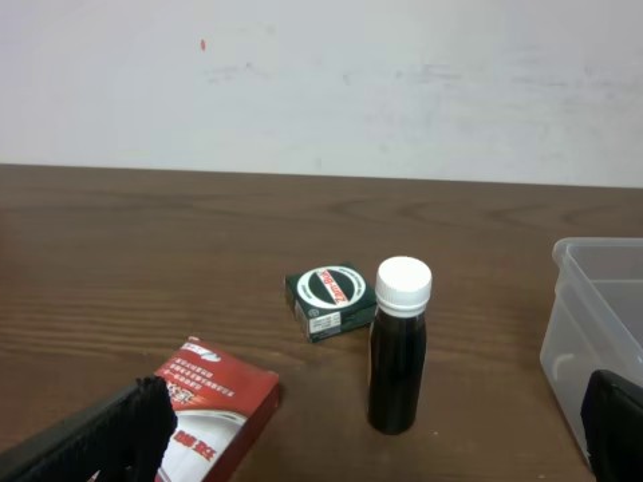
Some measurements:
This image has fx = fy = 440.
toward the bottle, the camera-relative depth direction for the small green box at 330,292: closer
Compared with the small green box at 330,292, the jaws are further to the right in the image.
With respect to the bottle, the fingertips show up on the left side of the frame.
